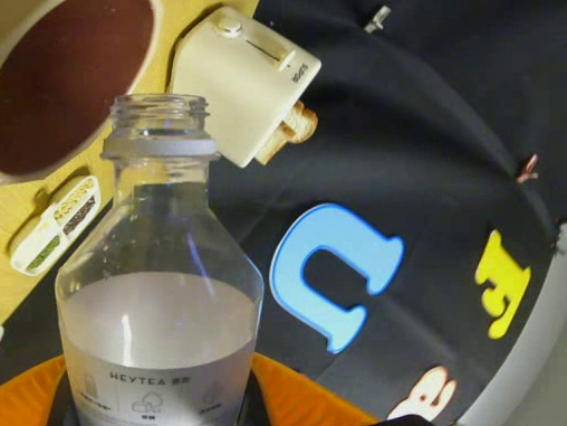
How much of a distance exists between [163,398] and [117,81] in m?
0.124

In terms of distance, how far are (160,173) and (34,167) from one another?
4.1 centimetres

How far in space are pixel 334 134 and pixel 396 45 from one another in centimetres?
41.8

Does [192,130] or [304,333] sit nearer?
[192,130]

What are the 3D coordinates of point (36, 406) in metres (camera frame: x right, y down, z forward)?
(-0.069, 0.071, 0.079)

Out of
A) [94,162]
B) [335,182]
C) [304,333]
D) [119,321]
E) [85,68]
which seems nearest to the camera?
[119,321]

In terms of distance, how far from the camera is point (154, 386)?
0.083 metres

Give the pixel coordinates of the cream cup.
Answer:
[22, 65]

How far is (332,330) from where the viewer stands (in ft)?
2.500

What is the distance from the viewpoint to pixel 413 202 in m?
0.907

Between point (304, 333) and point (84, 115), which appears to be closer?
point (84, 115)

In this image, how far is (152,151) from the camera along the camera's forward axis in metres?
0.088

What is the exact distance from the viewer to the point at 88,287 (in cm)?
8.3

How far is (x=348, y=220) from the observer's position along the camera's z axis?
0.825 m

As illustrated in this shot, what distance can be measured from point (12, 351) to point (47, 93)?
2.228ft

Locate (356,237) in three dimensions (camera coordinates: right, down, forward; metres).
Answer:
(0.169, 0.063, 0.824)

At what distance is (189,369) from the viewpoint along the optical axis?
8.5 centimetres

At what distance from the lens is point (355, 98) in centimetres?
91.6
